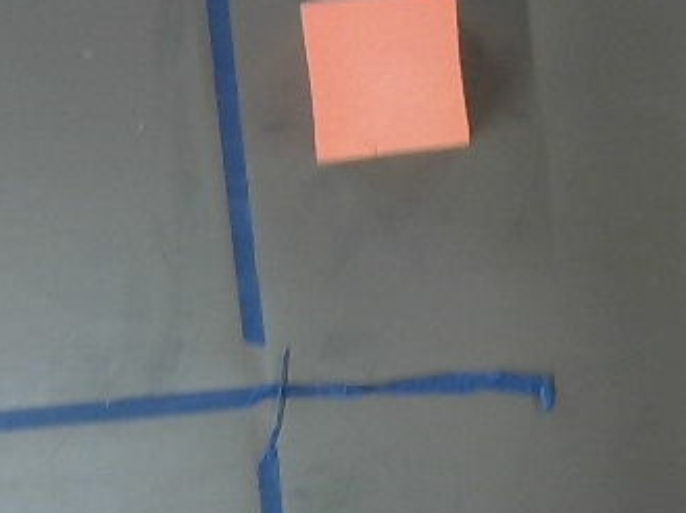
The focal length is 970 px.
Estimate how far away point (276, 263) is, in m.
0.441
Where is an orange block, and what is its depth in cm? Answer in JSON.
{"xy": [384, 59], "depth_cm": 37.5}
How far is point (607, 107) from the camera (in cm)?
43.4
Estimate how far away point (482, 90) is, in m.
0.433
